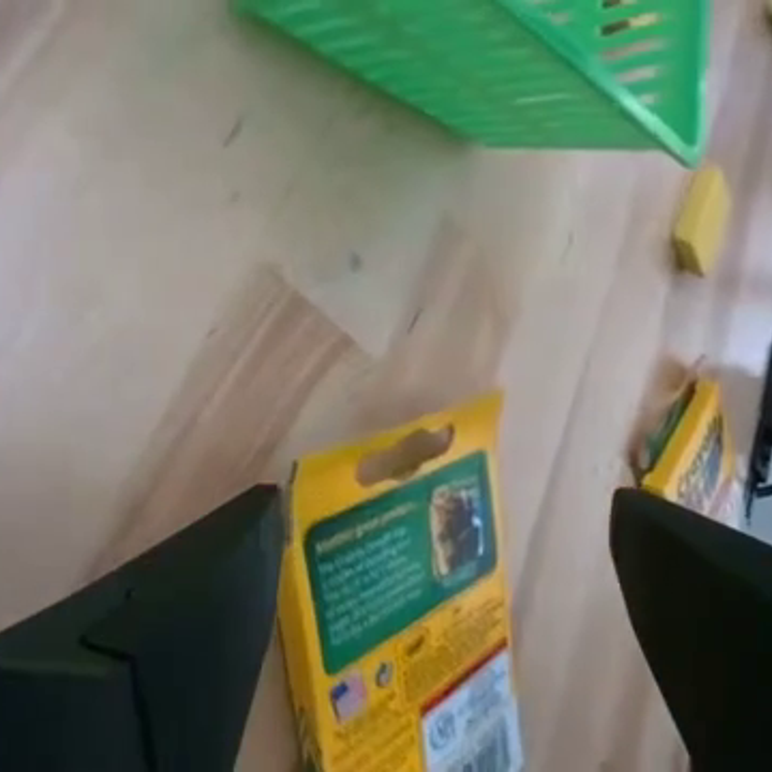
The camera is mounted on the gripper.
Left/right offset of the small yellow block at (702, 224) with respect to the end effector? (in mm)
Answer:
right 131 millimetres
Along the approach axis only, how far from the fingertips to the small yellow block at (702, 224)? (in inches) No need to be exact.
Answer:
9 inches
